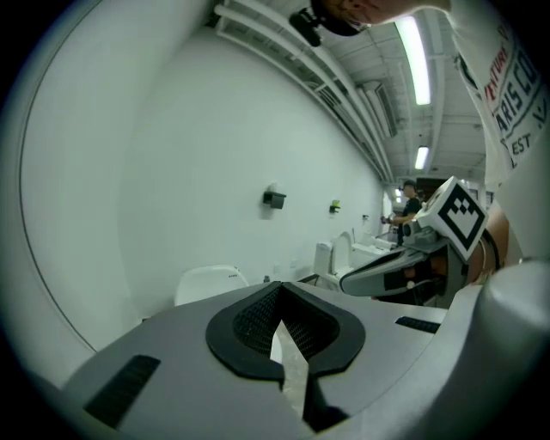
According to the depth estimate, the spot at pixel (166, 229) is 27.2 in from the camera.
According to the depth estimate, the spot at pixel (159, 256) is 26.3 in from the camera.
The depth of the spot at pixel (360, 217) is 110.6 in.
